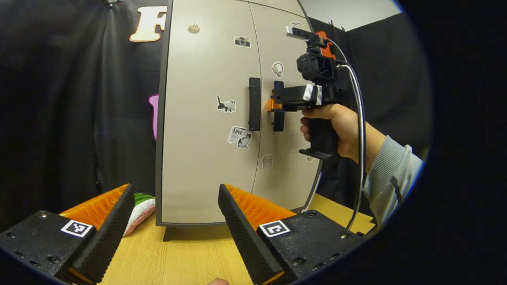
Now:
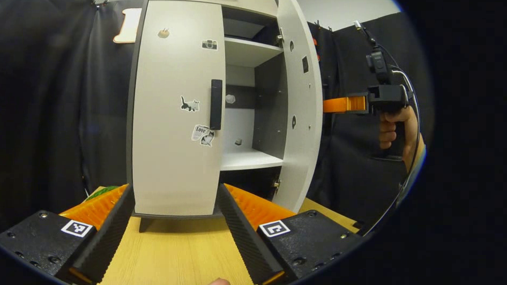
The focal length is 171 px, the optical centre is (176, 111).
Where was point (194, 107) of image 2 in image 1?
[230, 108]
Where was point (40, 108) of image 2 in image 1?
[52, 109]
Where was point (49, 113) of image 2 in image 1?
[61, 115]
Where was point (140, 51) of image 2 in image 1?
[170, 47]
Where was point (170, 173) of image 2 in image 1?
[204, 179]
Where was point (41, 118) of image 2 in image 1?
[53, 120]
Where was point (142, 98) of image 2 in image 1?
[174, 97]
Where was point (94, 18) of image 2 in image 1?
[108, 16]
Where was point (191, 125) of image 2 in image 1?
[228, 126]
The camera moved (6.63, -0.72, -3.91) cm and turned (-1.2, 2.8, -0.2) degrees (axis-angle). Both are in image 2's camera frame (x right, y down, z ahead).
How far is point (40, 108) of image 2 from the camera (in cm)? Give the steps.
In image 1: (52, 109)
Lens distortion: too large to triangulate
Depth by eye ≈ 53.9 cm
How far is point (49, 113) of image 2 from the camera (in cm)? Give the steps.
In image 1: (61, 115)
Lens distortion: too large to triangulate
Depth by eye ≈ 60.1 cm
